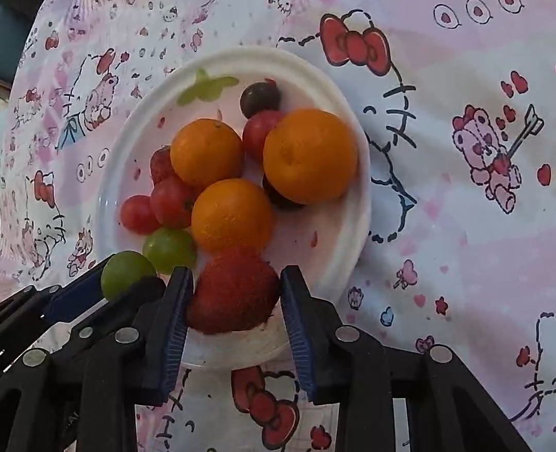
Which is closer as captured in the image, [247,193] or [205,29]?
[247,193]

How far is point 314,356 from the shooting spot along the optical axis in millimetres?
78

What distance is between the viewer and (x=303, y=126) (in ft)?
0.413

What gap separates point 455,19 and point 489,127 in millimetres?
60

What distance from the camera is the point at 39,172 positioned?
26.9cm

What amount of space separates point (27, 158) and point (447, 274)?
416 millimetres

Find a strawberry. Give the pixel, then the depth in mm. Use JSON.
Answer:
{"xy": [235, 290], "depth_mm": 106}

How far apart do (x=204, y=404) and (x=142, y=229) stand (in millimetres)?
124

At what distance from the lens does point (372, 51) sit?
0.474ft

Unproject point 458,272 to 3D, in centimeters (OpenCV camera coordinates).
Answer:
(7.6, 2.1, 11.7)

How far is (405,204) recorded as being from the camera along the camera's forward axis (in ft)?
0.458

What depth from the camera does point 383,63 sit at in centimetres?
14.3

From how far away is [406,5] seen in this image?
0.440ft

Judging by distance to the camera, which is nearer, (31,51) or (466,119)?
(466,119)

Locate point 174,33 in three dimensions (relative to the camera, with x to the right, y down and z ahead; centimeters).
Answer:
(-8.5, -16.4, 22.5)

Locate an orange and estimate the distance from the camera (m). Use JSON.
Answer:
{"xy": [207, 154], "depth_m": 0.164}

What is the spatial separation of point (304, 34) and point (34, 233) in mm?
336

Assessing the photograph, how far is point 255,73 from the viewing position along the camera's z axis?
180mm
